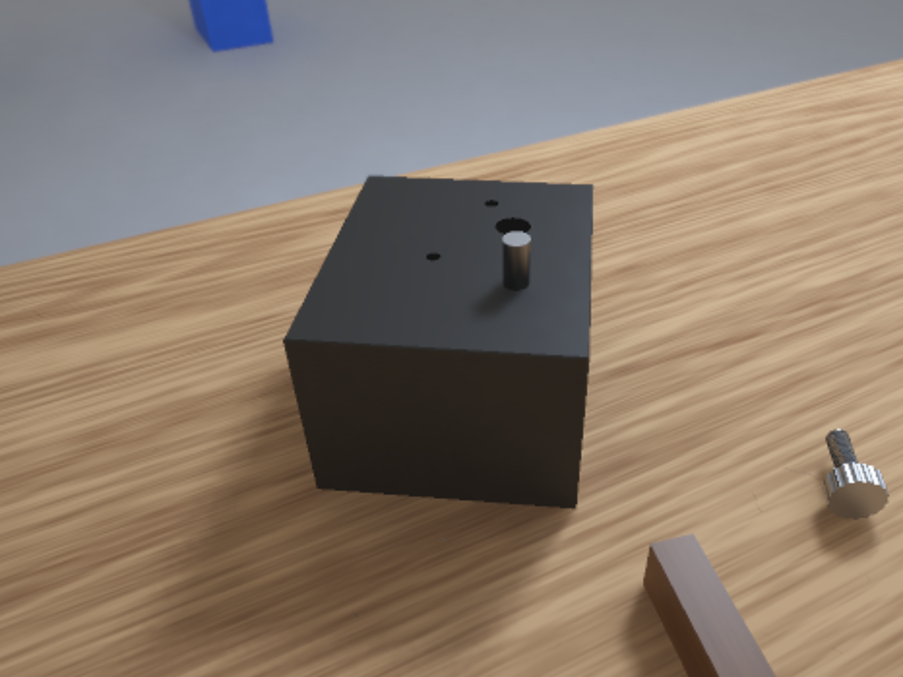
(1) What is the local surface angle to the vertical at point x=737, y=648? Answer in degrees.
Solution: 90 deg
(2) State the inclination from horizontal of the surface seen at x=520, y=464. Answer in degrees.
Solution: 90 deg
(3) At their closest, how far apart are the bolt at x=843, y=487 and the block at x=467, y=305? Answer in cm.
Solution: 8 cm
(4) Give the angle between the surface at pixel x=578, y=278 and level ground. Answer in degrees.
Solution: 0 deg
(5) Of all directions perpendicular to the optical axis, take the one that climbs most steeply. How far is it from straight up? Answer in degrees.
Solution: 38 deg
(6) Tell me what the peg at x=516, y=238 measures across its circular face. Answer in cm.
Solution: 1 cm
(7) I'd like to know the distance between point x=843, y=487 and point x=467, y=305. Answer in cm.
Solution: 14 cm
